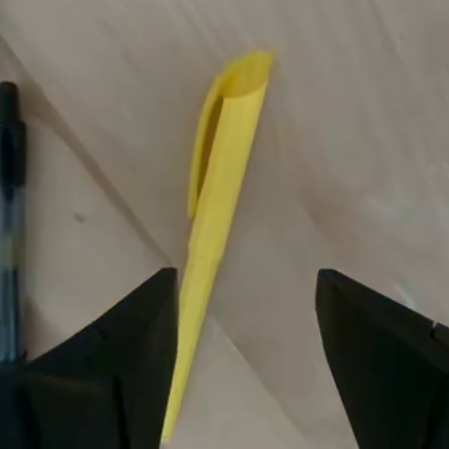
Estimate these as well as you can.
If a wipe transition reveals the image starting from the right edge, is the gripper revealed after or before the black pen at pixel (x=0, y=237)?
Before.
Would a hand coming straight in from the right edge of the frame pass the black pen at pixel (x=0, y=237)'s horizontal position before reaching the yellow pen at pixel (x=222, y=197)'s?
No.
